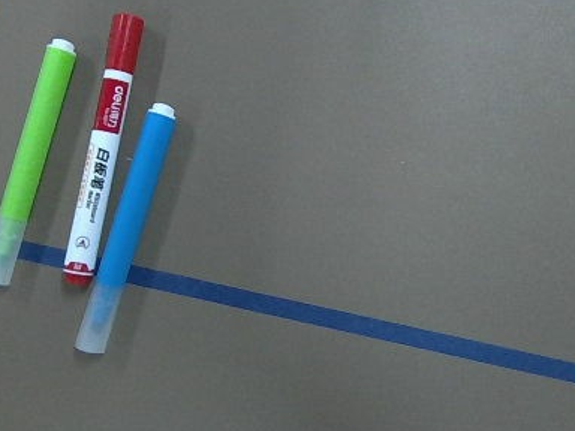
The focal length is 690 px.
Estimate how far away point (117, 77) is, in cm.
36.2
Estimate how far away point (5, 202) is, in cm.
36.5
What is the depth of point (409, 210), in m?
0.365
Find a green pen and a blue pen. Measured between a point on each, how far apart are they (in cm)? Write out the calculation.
Green pen: pixel (59, 54), depth ≈ 36.6 cm
Blue pen: pixel (159, 121), depth ≈ 36.0 cm
Offset in the image plane ≈ 6.5 cm
Depth offset = 36.6 − 36.0 = 0.6 cm
Distance = √(offset in the image plane² + depth offset²) = √(6.5² + 0.6²) = 6.5 cm
